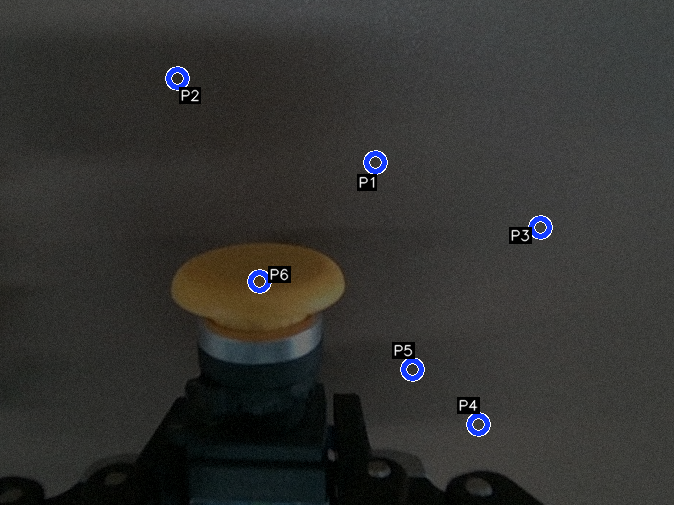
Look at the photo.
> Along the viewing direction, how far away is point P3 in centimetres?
The depth is 16.7 centimeters.
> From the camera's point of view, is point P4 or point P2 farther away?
The more distant is point P4.
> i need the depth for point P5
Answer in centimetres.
17.9 centimeters or so.
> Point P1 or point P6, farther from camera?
The more distant is point P1.
